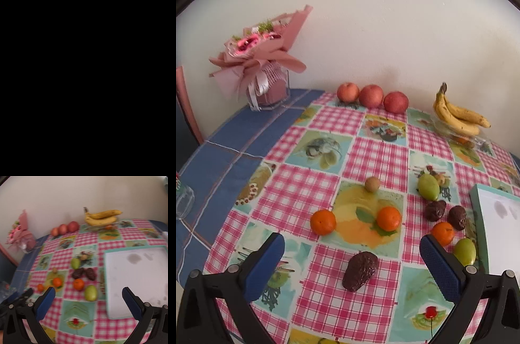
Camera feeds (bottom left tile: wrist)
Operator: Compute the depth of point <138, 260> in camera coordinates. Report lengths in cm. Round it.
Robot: 25 centimeters
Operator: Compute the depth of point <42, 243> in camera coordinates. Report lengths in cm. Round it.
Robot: 59 centimeters
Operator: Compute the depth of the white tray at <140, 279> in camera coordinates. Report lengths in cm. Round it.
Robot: 20 centimeters
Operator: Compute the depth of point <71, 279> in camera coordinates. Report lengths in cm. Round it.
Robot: 29 centimeters
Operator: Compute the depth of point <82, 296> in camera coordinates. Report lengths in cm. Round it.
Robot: 24 centimeters
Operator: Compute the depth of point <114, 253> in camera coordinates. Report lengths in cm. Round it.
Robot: 29 centimeters
